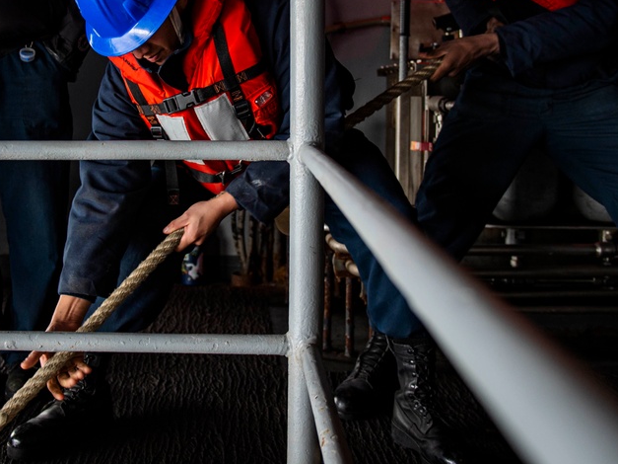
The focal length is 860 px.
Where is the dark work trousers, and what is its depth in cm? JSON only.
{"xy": [369, 267], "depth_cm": 181.0}
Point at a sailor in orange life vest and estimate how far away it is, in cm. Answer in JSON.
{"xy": [221, 97], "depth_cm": 169.9}
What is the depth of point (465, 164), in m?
1.94
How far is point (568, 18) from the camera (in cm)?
184.5
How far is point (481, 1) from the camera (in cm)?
206.4
